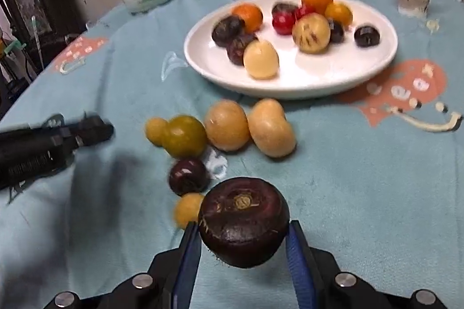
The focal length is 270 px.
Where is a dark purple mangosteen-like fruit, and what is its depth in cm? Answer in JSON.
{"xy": [245, 229], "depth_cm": 10.8}
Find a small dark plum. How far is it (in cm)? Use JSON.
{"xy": [187, 175], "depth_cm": 20.3}
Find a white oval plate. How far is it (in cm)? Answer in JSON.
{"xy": [199, 64], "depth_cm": 28.5}
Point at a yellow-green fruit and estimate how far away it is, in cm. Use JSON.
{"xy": [185, 136], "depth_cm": 21.8}
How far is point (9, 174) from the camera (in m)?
0.103
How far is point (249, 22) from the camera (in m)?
0.333
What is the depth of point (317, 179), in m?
0.199
